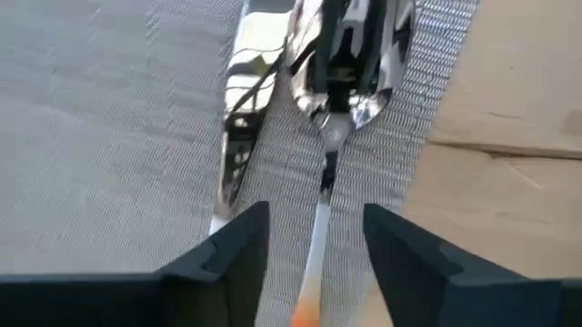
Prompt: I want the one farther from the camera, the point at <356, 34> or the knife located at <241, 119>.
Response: The knife located at <241, 119>.

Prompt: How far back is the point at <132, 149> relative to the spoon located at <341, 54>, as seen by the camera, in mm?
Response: 36 mm.

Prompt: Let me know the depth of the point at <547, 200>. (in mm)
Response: 131 mm.

